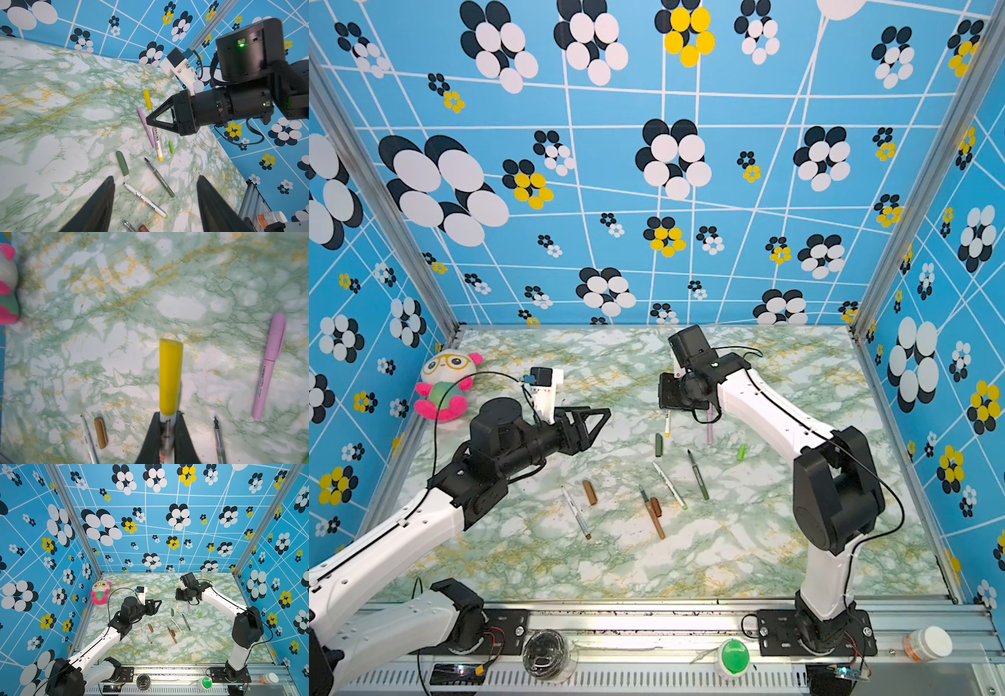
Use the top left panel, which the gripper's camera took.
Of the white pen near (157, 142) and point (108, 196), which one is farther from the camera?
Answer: The white pen near (157, 142).
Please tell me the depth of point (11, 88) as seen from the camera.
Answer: About 0.277 metres.
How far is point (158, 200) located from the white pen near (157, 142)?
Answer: About 0.154 metres.
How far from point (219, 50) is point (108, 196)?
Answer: About 0.204 metres.
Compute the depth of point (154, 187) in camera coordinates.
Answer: About 0.350 metres.
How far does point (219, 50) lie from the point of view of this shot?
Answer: About 0.178 metres.
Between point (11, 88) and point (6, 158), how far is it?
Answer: About 0.145 metres.
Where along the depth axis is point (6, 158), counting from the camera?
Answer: About 0.225 metres.
